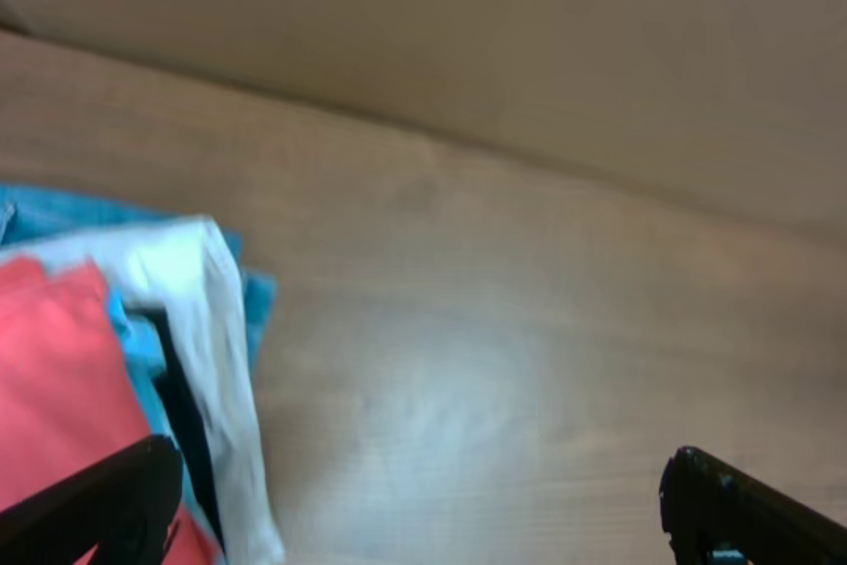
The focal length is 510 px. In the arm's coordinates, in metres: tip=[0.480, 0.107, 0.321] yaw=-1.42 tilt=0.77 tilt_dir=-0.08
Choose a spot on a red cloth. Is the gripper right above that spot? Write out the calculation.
Red cloth: at (32, 413)
Spot straight below the gripper: (329, 440)
Gap right in the image ≈ -0.153 m
Gap up in the image ≈ 0.011 m
Image right, in the arm's axes = (cos(yaw), sin(yaw)) = (cos(-1.42), sin(-1.42)) = (0.150, -0.989)
Image up, in the arm's axes = (-sin(yaw), cos(yaw)) = (0.989, 0.150)
Move = gap right × image right + gap up × image up = -0.153 × (0.150, -0.989) + 0.011 × (0.989, 0.150) = (-0.012, 0.153) m
Target = tip + move = (0.480, 0.107) + (-0.012, 0.153) = (0.468, 0.260) m
Length of the move = √((-0.012)² + 0.153²) = 0.153 m
Lined up (within 0.02 m)? 0.153 ≥ 0.02, so no
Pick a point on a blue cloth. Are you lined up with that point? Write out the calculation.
Blue cloth: at (3, 214)
Spot straight below the gripper: (329, 440)
Gap right in the image ≈ -0.231 m
Gap up in the image ≈ 0.143 m
Image right, in the arm's axes = (cos(yaw), sin(yaw)) = (cos(-1.42), sin(-1.42)) = (0.150, -0.989)
Image up, in the arm's axes = (-sin(yaw), cos(yaw)) = (0.989, 0.150)
Move = gap right × image right + gap up × image up = -0.231 × (0.150, -0.989) + 0.143 × (0.989, 0.150) = (0.107, 0.250) m
Target = tip + move = (0.480, 0.107) + (0.107, 0.250) = (0.587, 0.357) m
Length of the move = √(0.107² + 0.250²) = 0.272 m
Lined up (within 0.02 m)? 0.272 ≥ 0.02, so no
